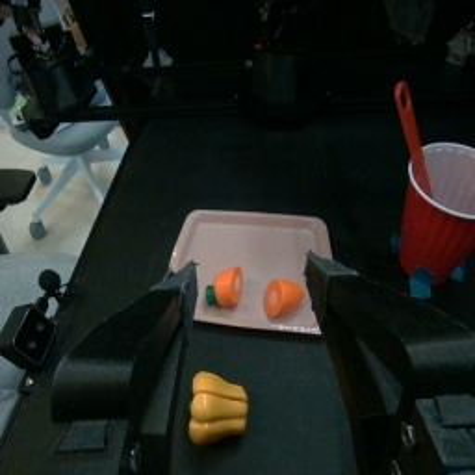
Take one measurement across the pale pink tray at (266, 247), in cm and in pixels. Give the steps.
Actual size: about 14.7 cm
Edges: (244, 327), (255, 214)
Size in the image = sqrt((255 - 244)^2 + (327 - 214)^2) = 114 px
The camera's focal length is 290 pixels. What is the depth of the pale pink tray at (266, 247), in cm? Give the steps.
Depth = focal length * actual size / size in the image = 290 * 14.7 / 114 = 37.4 cm
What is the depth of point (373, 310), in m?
0.088
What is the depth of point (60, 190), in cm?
161.6
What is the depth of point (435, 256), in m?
0.316
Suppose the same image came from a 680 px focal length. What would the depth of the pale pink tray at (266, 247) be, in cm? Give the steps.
Depth = focal length * actual size / size in the image = 680 * 14.7 / 114 = 87.7 cm
